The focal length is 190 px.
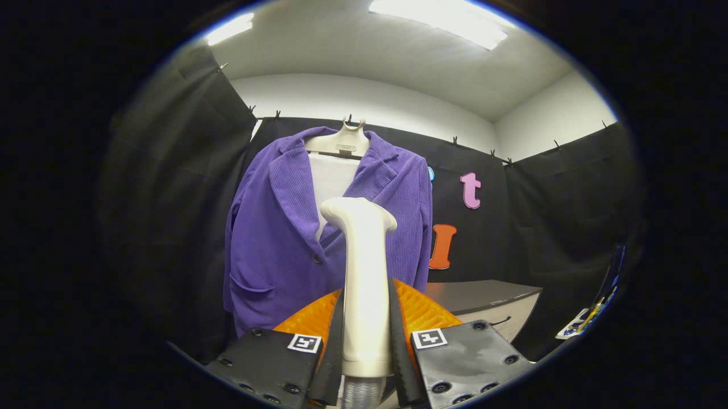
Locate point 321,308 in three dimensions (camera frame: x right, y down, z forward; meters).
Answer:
(-0.029, 0.068, 0.098)

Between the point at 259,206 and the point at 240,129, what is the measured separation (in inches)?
42.20

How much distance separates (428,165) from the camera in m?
1.17

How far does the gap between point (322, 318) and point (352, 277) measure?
41 mm

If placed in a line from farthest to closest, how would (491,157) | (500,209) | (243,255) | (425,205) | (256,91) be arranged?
(256,91) > (491,157) > (500,209) > (425,205) > (243,255)

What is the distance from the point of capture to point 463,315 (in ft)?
1.24

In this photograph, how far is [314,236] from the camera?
0.997 feet

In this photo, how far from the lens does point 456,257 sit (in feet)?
3.47

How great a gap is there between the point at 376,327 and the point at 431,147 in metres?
1.36

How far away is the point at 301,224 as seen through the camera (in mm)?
307

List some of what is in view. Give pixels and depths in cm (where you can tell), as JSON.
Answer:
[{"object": "grey table", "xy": [484, 295], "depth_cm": 49.3}, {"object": "pale hanger", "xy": [343, 141]}, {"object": "white shirt", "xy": [331, 178], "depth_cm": 37.7}, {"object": "purple corduroy jacket", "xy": [284, 238], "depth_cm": 31.6}, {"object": "cream garment steamer", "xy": [363, 272], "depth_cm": 12.1}]

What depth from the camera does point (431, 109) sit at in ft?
6.75

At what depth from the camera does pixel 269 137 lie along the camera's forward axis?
1.11 meters

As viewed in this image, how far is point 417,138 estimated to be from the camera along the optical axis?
123.8 cm

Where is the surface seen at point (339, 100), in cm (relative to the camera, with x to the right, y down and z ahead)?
(-36.2, -157.5, 188.2)

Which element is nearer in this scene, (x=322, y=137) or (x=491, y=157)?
(x=322, y=137)

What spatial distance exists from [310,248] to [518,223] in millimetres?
1497

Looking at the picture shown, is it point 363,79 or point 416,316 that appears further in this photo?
point 363,79
